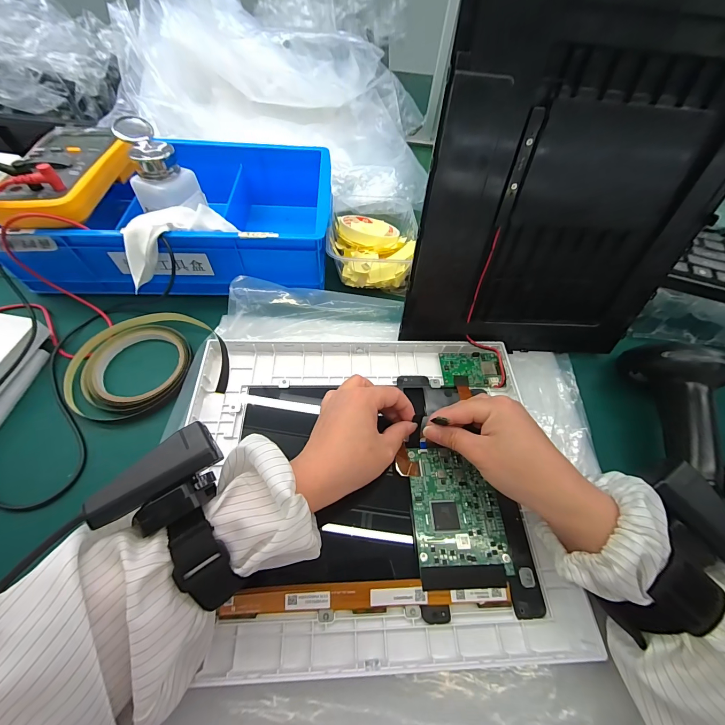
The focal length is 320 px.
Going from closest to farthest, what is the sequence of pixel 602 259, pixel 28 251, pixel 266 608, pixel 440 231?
pixel 266 608
pixel 440 231
pixel 602 259
pixel 28 251

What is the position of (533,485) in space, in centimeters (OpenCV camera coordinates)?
(10.9, 7.8, 20.6)

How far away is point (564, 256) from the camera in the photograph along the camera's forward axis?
0.955ft

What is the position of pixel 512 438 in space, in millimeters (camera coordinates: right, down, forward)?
(101, 51, 217)

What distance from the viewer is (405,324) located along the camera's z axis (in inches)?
12.89

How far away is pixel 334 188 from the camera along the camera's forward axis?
0.488 m

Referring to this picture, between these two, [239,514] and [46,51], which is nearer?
[239,514]

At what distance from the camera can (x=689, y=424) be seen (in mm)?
290

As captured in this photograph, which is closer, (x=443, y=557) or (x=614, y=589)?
(x=614, y=589)

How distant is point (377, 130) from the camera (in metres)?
0.607

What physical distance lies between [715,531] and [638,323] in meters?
0.270

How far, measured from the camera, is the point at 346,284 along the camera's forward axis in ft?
1.332

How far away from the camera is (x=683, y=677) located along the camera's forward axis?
178mm

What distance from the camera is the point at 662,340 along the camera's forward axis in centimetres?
38.9

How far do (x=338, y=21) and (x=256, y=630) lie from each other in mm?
948

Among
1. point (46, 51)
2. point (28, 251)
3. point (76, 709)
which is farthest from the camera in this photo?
point (46, 51)

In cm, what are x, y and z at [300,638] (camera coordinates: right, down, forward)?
(-4.2, 18.4, 21.6)

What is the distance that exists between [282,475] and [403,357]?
0.629ft

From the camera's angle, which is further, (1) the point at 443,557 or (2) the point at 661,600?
(1) the point at 443,557

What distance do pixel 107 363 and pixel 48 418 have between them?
0.068m

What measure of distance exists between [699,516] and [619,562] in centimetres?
7.0

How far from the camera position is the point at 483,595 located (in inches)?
9.07

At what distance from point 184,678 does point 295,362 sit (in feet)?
0.767
